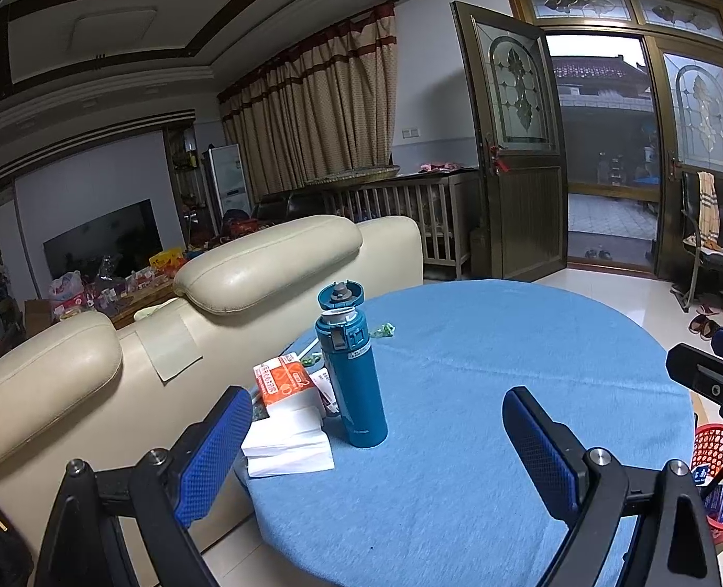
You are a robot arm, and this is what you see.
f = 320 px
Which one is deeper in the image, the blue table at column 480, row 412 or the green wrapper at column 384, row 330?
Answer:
green wrapper
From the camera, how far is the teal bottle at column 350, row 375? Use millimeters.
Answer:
400
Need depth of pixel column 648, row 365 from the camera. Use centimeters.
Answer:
45.1
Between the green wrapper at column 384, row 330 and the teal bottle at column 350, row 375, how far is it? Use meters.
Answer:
0.399
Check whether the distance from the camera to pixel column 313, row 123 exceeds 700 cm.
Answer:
nope
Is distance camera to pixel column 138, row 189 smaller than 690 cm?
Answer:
yep
